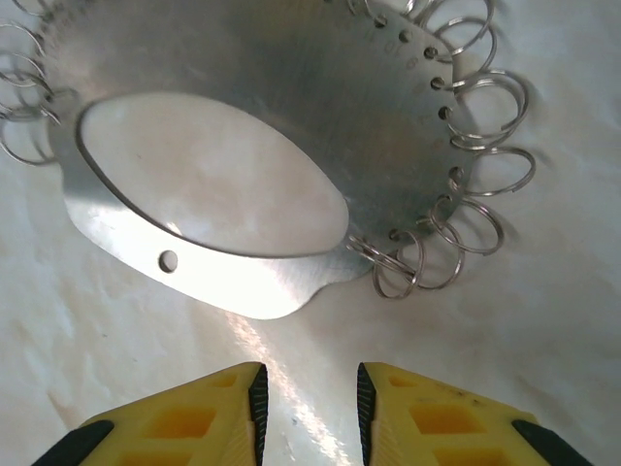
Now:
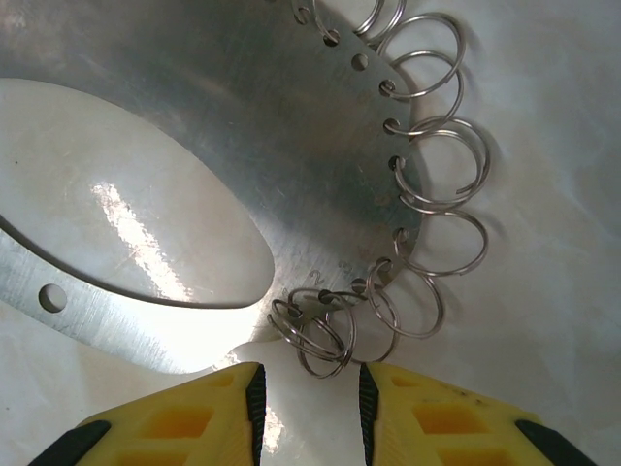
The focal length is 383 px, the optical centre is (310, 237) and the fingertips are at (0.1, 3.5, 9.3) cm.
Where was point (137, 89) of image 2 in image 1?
[229, 86]
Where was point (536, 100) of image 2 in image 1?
[565, 44]
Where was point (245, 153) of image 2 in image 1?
[318, 123]
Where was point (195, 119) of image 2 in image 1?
[275, 102]
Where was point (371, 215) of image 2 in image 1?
[427, 160]
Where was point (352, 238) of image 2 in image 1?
[413, 181]
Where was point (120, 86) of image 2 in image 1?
[216, 85]
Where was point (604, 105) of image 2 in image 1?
out of view
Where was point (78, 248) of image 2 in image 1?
[187, 218]
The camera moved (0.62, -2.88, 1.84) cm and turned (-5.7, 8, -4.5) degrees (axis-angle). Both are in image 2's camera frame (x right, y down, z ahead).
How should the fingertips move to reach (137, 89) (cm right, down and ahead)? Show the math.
Match in image 1: (229, 86)
Lens distortion: small
With the camera's turn undone = (229, 86) rotated by (5.7, -8, 4.5) degrees = (181, 24)
Shift in y = 24 - 89 = -65 px
Pixels from centre = 24 - 237 = -213 px
Depth = (focal length * move down - pixels from centre * move ahead) / shift = (383 * (-2.88) - (-213) * 1.84) / (-65) = (-1103.04 - (-391.92)) / (-65) = -711.12 / (-65) = 10.9 cm
Right of the camera = (x - centre x) * depth / focal length = (137 - 310) * 10.9 / 383 = -4.9 cm
Down from the camera = (y - centre y) * depth / focal length = (89 - 237) * 10.9 / 383 = -4.2 cm
From the fingertips = (right, down, depth) - fingertips = (-4.9, -4.2, 10.9) - (0.1, 3.5, 9.3) = (-5.0, -7.7, 1.6) cm
Is that point where the fingertips would close? no
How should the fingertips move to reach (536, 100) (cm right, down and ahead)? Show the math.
Match in image 1: (565, 44)
Lens distortion: small
With the camera's turn undone = (565, 44) rotated by (5.7, -8, 4.5) degrees = (520, 31)
Shift in y = 31 - 100 = -69 px
Pixels from centre = 31 - 237 = -206 px
Depth = (focal length * move down - pixels from centre * move ahead) / shift = (383 * (-2.88) - (-206) * 1.84) / (-69) = (-1103.04 - (-379.04)) / (-69) = -724 / (-69) = 10.5 cm
Right of the camera = (x - centre x) * depth / focal length = (536 - 310) * 10.5 / 383 = 6.2 cm
Down from the camera = (y - centre y) * depth / focal length = (100 - 237) * 10.5 / 383 = -3.8 cm
From the fingertips = (right, down, depth) - fingertips = (6.2, -3.8, 10.5) - (0.1, 3.5, 9.3) = (6.1, -7.3, 1.2) cm
Is that point where the fingertips would close? no
